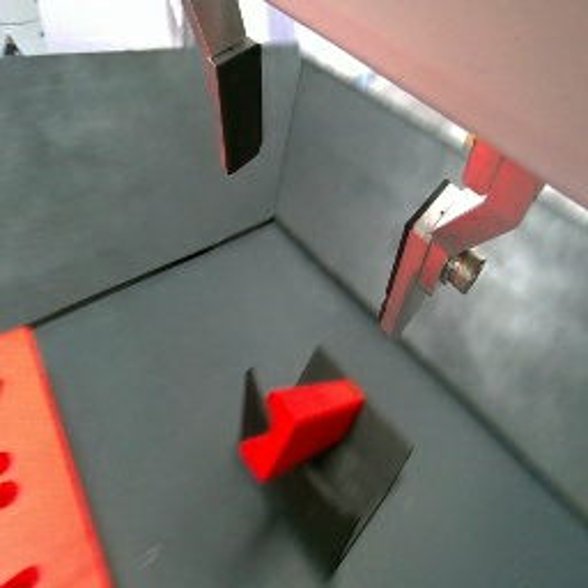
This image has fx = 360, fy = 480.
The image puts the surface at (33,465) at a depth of 24.7 cm.
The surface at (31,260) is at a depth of 37.5 cm.
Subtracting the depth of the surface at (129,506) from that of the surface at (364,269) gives 20.3 cm.
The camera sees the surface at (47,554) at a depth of 21.8 cm.
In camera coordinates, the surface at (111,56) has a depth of 43.2 cm.
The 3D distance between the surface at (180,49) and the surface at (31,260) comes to 28.1 cm.
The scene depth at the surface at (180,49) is 48.8 cm.
